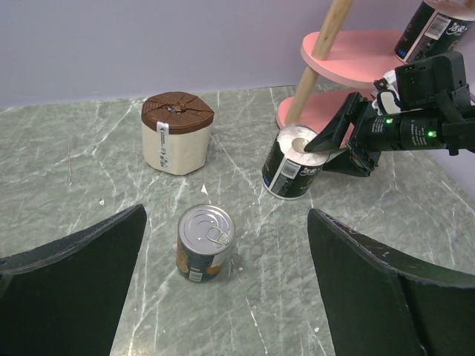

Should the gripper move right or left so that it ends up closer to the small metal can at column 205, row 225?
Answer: left
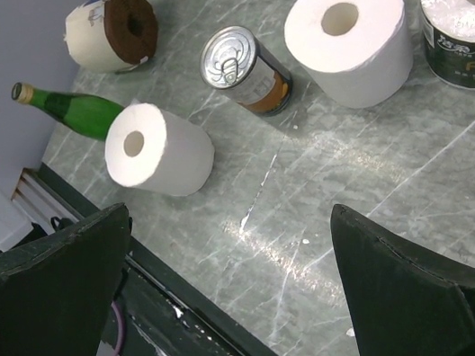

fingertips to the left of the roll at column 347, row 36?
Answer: yep
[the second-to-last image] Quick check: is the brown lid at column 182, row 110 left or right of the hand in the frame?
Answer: left
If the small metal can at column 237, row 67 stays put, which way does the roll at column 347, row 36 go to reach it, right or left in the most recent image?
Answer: left
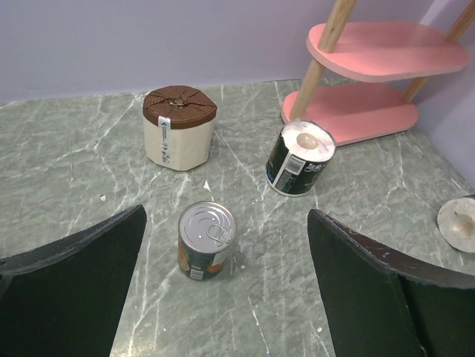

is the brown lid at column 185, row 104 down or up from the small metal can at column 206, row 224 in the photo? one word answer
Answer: up
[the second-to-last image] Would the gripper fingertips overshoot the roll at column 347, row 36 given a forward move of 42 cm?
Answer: yep
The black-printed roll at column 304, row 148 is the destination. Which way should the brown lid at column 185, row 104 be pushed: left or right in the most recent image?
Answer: right
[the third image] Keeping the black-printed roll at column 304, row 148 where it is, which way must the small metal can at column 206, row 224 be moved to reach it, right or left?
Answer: right
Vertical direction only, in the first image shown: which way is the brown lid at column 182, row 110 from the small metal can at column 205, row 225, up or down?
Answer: up
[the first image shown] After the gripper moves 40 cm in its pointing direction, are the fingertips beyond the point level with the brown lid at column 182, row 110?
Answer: yep
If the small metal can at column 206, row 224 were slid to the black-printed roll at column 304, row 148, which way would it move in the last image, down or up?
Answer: up
